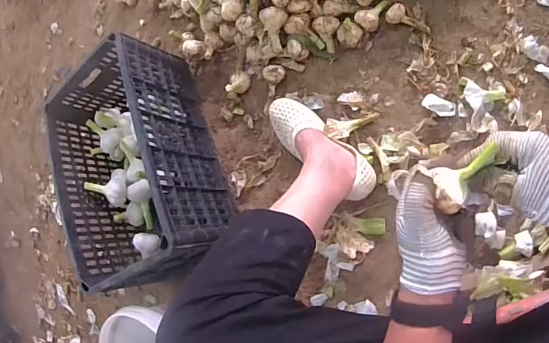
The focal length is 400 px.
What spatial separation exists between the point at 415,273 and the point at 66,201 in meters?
0.700

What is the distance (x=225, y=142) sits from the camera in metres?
0.823

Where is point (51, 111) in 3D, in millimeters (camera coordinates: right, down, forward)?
(-518, -115, 808)

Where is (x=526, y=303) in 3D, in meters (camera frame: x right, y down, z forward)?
(0.321, 0.190, 0.437)

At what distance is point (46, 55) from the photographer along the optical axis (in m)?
1.233

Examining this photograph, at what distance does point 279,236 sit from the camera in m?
0.496

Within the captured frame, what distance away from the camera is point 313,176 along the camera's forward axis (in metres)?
0.597

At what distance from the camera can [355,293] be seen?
0.708 m

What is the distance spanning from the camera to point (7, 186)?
4.453ft

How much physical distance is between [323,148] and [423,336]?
0.374m

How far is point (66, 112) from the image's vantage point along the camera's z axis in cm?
83.4

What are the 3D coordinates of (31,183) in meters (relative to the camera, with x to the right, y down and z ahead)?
(-0.876, 0.073, 1.247)

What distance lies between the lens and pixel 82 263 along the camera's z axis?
28.72 inches

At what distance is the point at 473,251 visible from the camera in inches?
23.84
